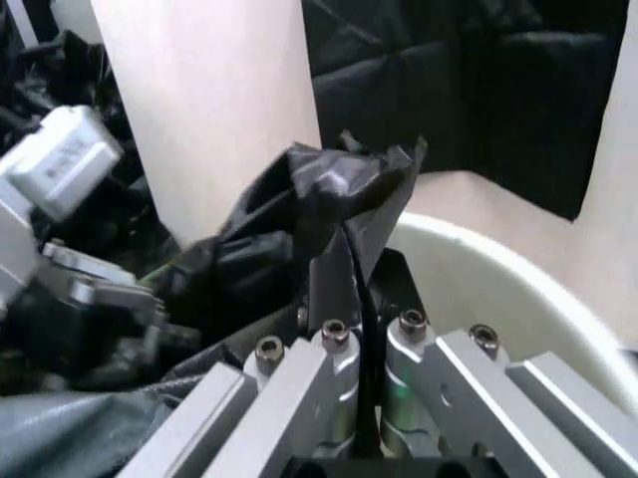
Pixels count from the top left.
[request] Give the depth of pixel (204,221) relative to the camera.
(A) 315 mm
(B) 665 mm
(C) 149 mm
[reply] (B) 665 mm
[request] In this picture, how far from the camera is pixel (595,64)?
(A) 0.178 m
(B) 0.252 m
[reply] (B) 0.252 m
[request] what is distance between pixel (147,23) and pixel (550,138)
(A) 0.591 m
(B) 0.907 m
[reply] (A) 0.591 m
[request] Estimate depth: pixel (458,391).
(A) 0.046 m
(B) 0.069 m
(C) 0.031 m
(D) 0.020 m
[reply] (B) 0.069 m
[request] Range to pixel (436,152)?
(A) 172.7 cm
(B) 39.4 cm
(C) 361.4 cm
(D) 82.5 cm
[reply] (B) 39.4 cm
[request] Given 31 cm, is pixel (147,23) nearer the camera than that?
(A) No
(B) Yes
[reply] (A) No
